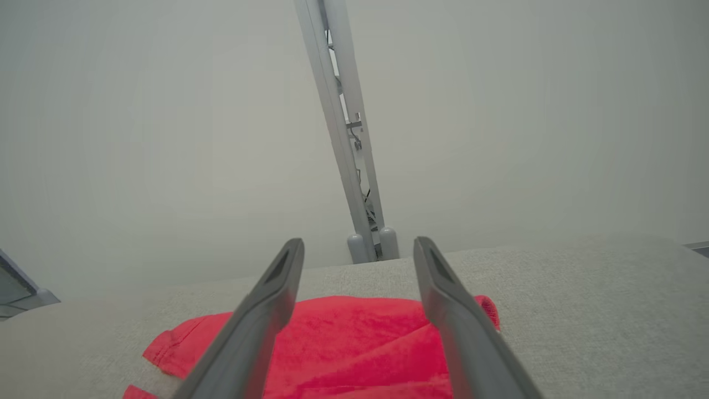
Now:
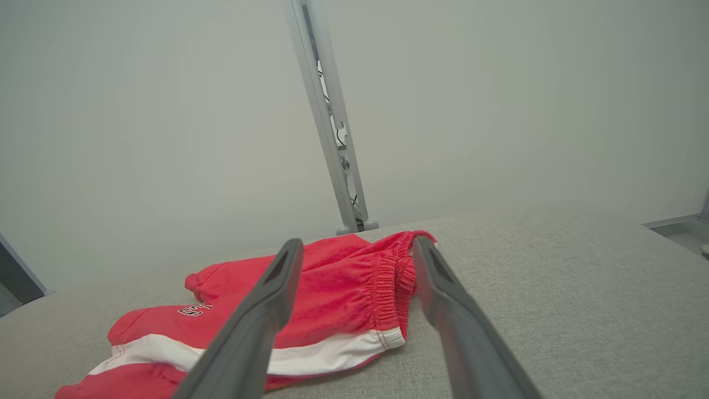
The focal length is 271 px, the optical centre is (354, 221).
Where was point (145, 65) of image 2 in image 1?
[115, 41]
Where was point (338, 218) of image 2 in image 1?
[349, 221]
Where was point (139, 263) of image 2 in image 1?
[132, 266]
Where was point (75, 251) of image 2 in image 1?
[65, 252]
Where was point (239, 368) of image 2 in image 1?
on the gripper
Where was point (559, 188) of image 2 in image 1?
[620, 197]
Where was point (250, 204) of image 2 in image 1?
[248, 207]
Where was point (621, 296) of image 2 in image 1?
out of view
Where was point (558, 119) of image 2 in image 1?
[633, 114]
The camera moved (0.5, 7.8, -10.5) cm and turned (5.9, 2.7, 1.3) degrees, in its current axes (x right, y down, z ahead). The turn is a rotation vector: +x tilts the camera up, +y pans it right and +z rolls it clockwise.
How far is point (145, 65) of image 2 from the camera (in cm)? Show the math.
Match in image 1: (115, 41)
Lens distortion: too large to triangulate
Depth: about 55.1 cm
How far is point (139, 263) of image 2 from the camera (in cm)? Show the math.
Match in image 1: (132, 266)
Lens distortion: small
Without the rotation = (132, 266) rotated by (-5.9, -2.7, -1.3) degrees = (105, 303)
Shift in y = 303 - 263 = 40 px
Pixels from centre = 303 - 221 = 82 px
Depth = (focal length * move down - pixels from centre * move ahead) / shift = (271 * 7.8 - 82 * (-10.5)) / 40 = (2113.8 - (-861)) / 40 = 2974.8 / 40 = 74.4 cm
